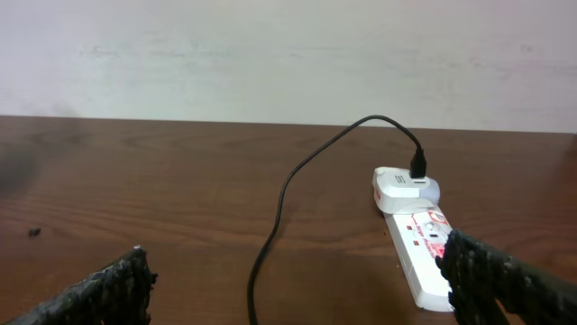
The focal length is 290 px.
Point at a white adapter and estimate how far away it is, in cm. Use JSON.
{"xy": [407, 197], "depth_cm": 32.1}
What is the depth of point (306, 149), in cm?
52.3
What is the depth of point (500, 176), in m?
0.446
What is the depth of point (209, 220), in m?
0.362
